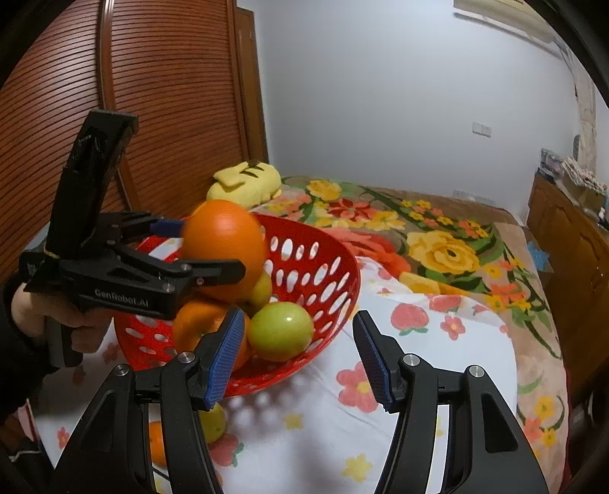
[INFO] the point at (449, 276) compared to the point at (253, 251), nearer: point at (253, 251)
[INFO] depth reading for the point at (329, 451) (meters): 0.143
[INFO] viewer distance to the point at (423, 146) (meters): 1.521
